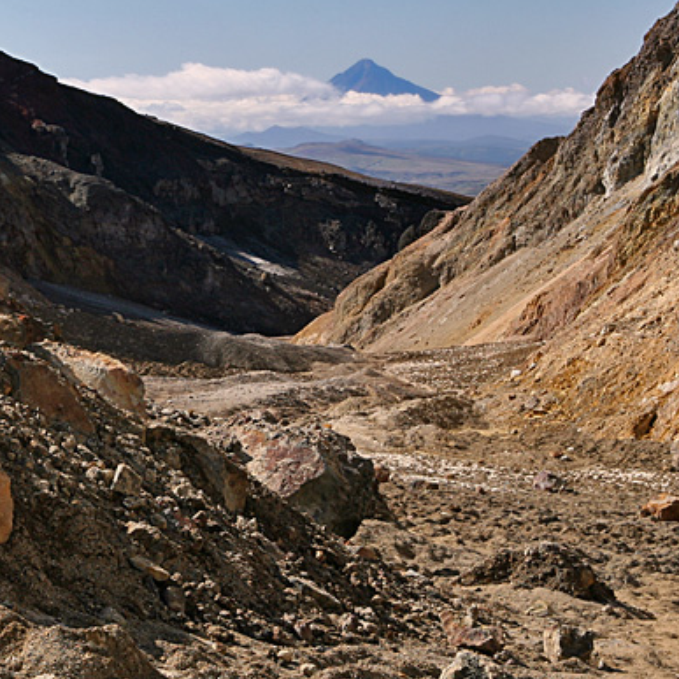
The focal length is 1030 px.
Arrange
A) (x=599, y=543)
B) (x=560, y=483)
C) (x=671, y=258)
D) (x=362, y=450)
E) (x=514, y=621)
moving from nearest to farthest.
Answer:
(x=514, y=621), (x=599, y=543), (x=560, y=483), (x=362, y=450), (x=671, y=258)

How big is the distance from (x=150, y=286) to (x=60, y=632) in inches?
2215

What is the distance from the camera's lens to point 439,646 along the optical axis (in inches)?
321

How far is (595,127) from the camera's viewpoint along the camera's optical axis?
4086cm

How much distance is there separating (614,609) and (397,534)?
2783 millimetres

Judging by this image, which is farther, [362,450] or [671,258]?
[671,258]

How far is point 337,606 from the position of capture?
8205 millimetres

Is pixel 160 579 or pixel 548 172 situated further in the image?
pixel 548 172

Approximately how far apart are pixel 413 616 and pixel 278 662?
8.11 feet

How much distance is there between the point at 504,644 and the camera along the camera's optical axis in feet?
28.2

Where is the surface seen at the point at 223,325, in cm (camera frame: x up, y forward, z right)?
(84, 6126, -691)

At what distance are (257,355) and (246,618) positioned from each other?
31.9 m

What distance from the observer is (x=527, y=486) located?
55.3 ft

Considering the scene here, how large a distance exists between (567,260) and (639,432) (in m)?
16.5

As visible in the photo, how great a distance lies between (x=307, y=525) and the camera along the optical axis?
9.77 meters

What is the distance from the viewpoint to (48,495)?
22.5 ft

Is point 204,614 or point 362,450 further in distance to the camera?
point 362,450

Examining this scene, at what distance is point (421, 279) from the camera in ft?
154

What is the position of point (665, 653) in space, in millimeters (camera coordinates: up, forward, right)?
(-2611, 9170, 2702)

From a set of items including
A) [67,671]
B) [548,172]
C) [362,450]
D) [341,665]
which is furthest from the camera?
[548,172]

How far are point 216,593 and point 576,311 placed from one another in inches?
950

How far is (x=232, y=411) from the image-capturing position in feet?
83.1

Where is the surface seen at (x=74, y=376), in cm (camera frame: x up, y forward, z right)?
(-35, 967, -252)
